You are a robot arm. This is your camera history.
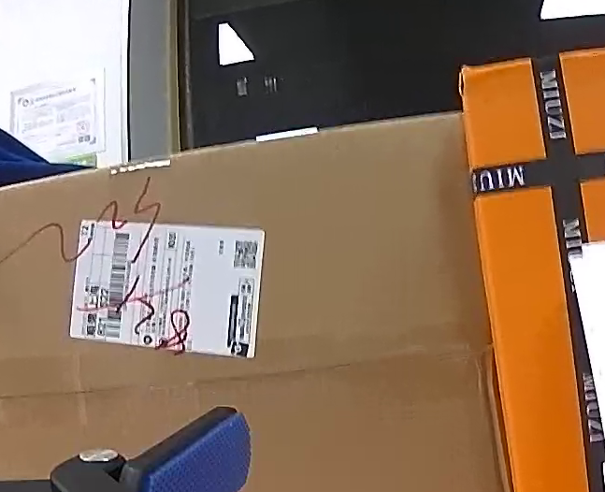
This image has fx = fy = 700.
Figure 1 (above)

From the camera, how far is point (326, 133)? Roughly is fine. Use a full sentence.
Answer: From the viewpoint of this photo, point (326, 133) is 420 mm away.
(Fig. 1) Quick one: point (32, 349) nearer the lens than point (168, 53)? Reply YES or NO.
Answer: YES
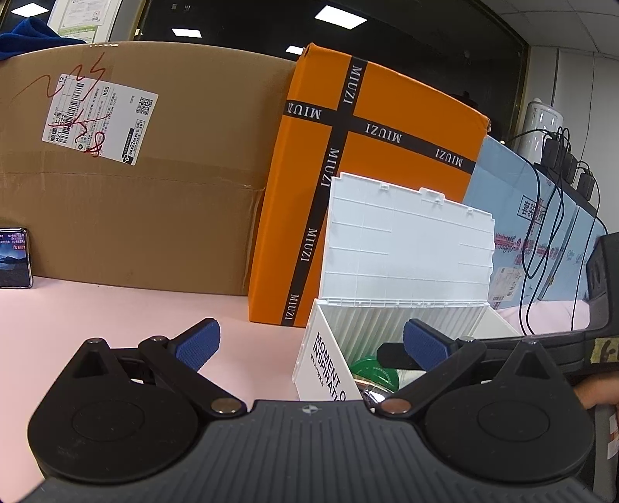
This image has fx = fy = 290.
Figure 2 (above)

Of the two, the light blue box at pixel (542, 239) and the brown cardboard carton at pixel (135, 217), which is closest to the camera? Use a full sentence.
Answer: Out of the light blue box at pixel (542, 239) and the brown cardboard carton at pixel (135, 217), closest to the camera is the brown cardboard carton.
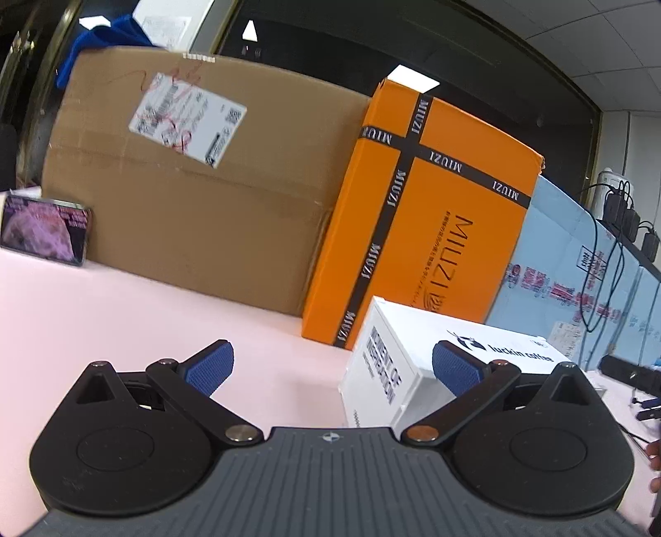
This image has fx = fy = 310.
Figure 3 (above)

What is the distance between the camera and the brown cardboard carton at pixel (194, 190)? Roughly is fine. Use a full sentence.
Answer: In camera coordinates, the brown cardboard carton at pixel (194, 190) has a depth of 316 mm.
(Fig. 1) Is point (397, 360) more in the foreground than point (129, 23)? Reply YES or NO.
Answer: YES
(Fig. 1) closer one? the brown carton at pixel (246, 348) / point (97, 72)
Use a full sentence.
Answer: Of the brown carton at pixel (246, 348) and point (97, 72), the one in front from the camera's view is the brown carton at pixel (246, 348).
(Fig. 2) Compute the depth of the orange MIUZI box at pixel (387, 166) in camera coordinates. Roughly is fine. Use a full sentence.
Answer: From where the picture was taken, the orange MIUZI box at pixel (387, 166) is about 254 mm away.
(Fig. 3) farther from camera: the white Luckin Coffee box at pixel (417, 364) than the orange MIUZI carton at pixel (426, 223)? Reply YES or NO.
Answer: NO
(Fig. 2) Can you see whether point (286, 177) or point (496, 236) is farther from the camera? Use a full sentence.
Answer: Of point (286, 177) and point (496, 236), the one with the larger depth is point (496, 236).
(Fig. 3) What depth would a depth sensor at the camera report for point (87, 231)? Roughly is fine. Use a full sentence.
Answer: From where the picture was taken, point (87, 231) is about 297 mm away.
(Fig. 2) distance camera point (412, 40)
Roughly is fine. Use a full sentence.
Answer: Looking through the camera, point (412, 40) is about 2792 mm away.
